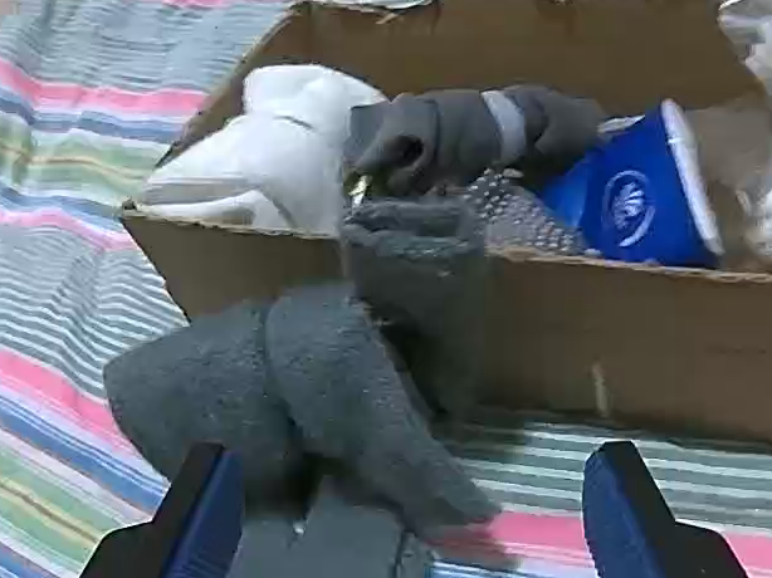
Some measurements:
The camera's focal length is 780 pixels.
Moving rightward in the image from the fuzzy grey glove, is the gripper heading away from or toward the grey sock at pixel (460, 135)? toward
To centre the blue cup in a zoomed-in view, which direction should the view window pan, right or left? right
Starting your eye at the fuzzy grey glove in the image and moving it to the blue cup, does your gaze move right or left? right
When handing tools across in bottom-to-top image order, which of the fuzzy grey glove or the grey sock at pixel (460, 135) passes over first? the fuzzy grey glove
